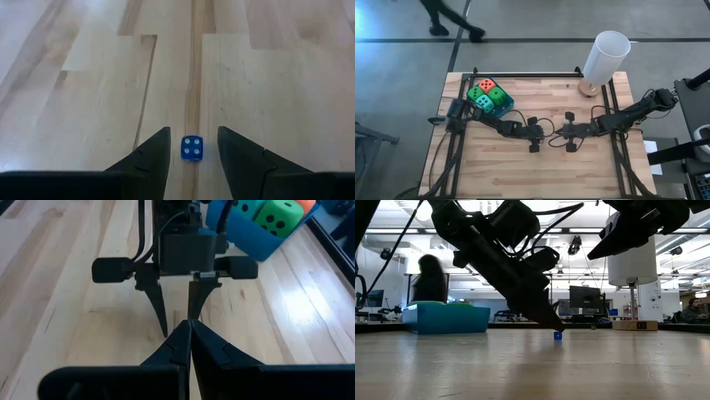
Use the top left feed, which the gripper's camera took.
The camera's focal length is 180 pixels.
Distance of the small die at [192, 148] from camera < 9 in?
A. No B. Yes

B

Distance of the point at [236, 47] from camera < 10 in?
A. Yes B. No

A

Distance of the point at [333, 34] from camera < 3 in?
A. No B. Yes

A

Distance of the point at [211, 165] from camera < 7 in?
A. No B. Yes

B

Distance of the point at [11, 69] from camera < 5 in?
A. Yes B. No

B

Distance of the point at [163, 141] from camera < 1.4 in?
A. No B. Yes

A

